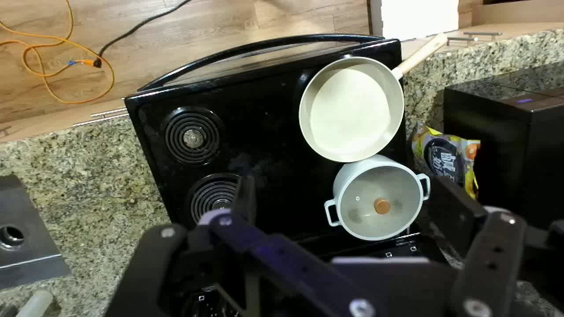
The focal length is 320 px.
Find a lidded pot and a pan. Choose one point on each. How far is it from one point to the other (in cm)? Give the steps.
Lidded pot: at (375, 198), depth: about 101.0 cm
Pan: at (350, 110), depth: about 95.2 cm
Difference in the image plane: about 28.0 cm
Depth difference = 101.0 - 95.2 = 5.8 cm
Straight-line distance = sqrt(difference in the image plane^2 + depth difference^2) = sqrt(28.0^2 + 5.8^2) = 28.6 cm
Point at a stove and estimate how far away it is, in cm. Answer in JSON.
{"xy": [264, 132], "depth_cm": 91.1}
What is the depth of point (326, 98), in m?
0.93
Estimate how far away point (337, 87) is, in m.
0.93
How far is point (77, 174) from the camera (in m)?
0.93
